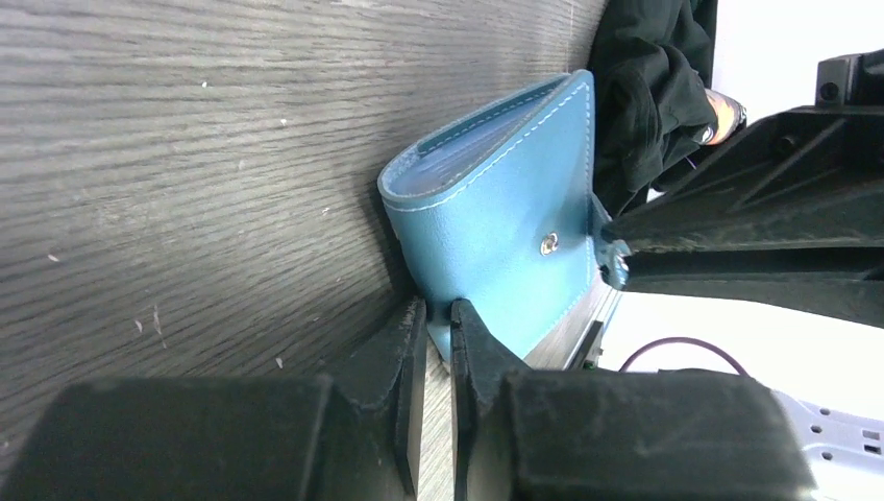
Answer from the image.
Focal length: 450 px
From the tips of the fingers, how far forward along the approach axis is the card holder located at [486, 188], in inches?
0.2 in
how far is the card holder off the gripper centerline, left or right, in inches?
right: 0.5 in
